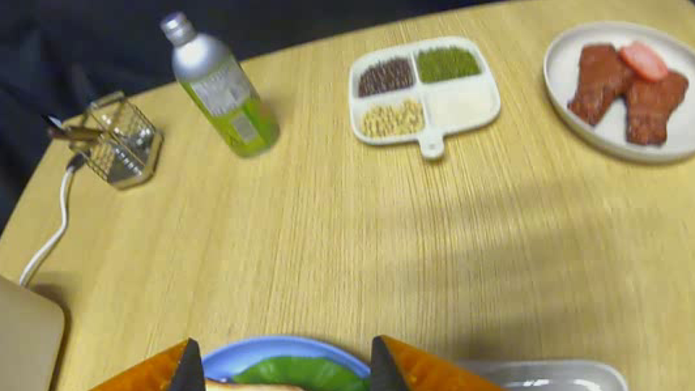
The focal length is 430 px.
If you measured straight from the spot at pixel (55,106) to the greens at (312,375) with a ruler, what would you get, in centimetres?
Around 109.2 centimetres.
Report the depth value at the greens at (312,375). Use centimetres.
It's about 30.4 centimetres away.
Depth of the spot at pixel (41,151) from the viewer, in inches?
38.2 inches or so.
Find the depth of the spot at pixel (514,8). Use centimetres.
54.4 centimetres.
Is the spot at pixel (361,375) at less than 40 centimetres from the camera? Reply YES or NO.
YES
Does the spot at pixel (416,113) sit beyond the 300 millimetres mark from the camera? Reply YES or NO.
YES
